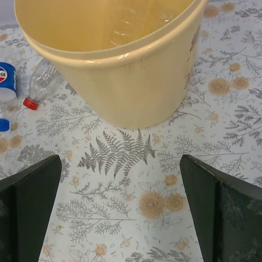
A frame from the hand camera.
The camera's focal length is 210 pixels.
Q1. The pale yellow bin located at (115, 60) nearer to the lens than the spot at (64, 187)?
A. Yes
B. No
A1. A. Yes

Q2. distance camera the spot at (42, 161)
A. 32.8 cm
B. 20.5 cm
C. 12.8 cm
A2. C. 12.8 cm

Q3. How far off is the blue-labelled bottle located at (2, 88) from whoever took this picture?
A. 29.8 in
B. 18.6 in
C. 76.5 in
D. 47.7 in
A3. B. 18.6 in

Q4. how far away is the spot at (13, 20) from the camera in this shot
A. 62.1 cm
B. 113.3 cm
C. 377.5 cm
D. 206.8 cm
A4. A. 62.1 cm

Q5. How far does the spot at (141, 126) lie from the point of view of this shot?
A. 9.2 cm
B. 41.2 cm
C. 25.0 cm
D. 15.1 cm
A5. B. 41.2 cm

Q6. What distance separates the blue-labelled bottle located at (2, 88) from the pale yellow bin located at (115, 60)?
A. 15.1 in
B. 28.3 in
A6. A. 15.1 in

